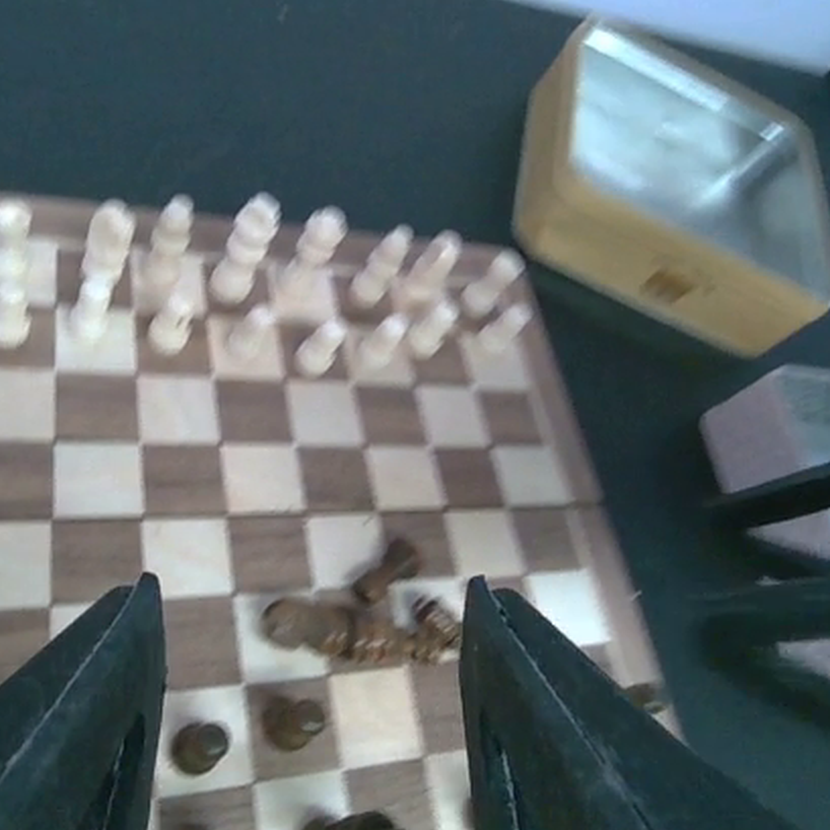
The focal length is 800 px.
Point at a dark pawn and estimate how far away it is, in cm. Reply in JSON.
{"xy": [201, 743], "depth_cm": 23.5}
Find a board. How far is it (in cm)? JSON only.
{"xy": [53, 469], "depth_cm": 27.9}
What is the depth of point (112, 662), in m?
0.073
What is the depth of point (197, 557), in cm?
28.0
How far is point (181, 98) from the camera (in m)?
0.435
